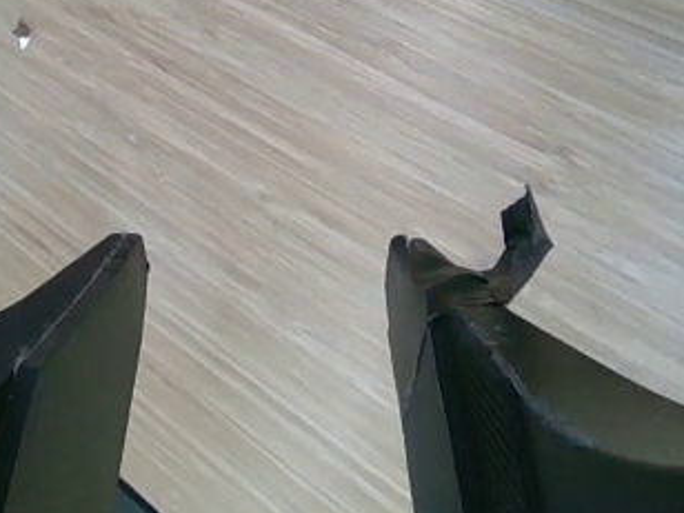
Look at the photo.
lens-to-spot at (129, 338) distance (centimetres) ... 13.4
lens-to-spot at (285, 363) distance (centimetres) ... 34.2
lens-to-spot at (216, 85) distance (centimetres) ... 30.0
lens-to-spot at (189, 407) distance (centimetres) ... 39.4
